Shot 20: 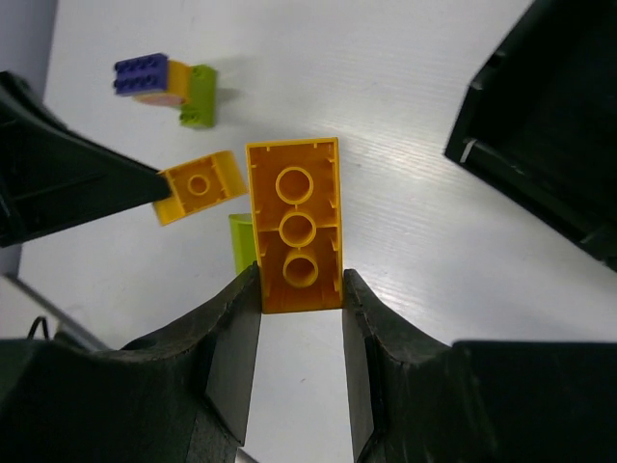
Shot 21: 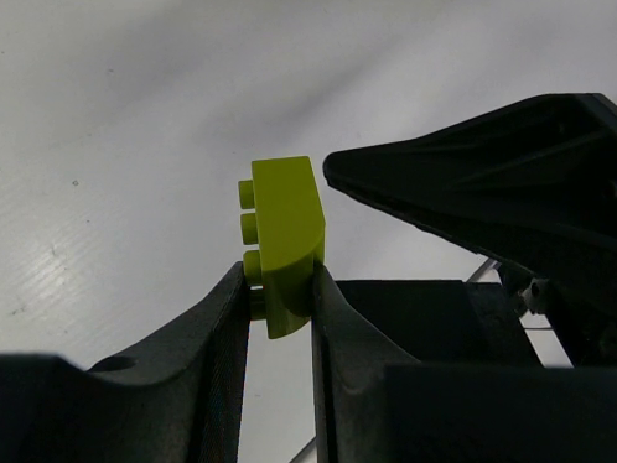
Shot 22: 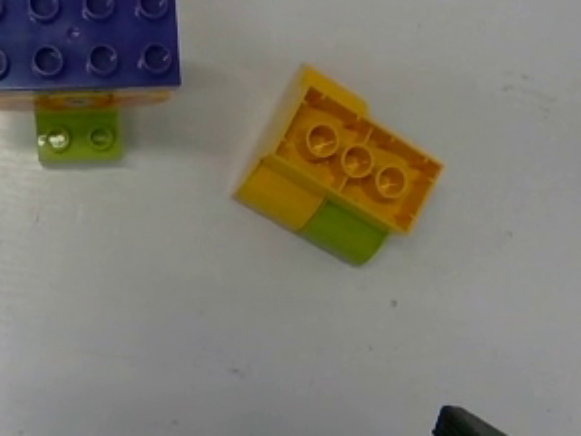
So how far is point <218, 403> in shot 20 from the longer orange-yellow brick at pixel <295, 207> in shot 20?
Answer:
0.073m
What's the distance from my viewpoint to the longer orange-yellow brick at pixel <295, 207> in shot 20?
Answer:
0.137m
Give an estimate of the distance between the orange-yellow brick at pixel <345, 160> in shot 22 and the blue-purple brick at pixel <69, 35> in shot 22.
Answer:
0.124m
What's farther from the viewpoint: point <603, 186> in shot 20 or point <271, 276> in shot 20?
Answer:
point <603, 186> in shot 20
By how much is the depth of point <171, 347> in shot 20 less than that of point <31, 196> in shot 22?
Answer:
0.244m
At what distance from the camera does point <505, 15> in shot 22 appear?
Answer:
0.370m
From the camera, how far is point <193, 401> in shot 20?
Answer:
0.067m
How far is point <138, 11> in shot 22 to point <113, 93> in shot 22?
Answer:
0.029m
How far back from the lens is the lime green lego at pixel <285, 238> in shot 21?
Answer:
0.136m
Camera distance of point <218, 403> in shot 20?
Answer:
0.082m
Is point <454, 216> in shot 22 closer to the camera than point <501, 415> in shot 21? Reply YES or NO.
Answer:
NO
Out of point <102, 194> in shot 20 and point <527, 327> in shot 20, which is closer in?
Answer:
point <102, 194> in shot 20
